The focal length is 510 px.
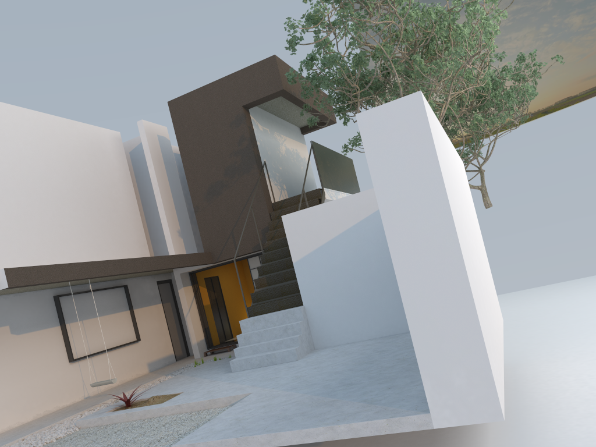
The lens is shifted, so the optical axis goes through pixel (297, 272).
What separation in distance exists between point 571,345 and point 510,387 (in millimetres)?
1966

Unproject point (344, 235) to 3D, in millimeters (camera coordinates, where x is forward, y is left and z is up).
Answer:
(8024, -732, 572)

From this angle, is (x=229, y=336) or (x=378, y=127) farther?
(x=229, y=336)

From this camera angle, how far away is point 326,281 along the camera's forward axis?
26.9ft

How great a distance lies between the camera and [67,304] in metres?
9.92

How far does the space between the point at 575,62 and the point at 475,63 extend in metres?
9.76

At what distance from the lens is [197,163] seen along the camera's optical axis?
11.4 m

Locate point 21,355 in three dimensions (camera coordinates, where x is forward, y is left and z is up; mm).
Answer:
(8808, 4734, -1437)

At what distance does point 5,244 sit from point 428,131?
814 centimetres

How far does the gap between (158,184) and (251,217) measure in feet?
9.08

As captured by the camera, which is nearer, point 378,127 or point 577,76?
point 378,127

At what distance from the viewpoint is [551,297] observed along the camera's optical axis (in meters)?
12.6

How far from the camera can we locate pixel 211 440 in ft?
14.6

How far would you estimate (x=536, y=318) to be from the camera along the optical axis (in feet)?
34.2

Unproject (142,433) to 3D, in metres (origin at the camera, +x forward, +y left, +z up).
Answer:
(5.88, 1.77, -1.85)

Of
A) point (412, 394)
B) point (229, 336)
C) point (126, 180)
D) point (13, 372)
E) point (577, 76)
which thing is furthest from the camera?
point (577, 76)

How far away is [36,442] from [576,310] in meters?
9.70

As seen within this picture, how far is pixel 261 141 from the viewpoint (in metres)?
11.3

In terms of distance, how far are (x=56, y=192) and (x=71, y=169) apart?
76 centimetres

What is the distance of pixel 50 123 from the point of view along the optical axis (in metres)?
10.6

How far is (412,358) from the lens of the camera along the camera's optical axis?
5767 mm

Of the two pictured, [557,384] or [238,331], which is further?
[238,331]

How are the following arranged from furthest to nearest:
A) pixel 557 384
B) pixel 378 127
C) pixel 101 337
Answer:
pixel 101 337
pixel 557 384
pixel 378 127
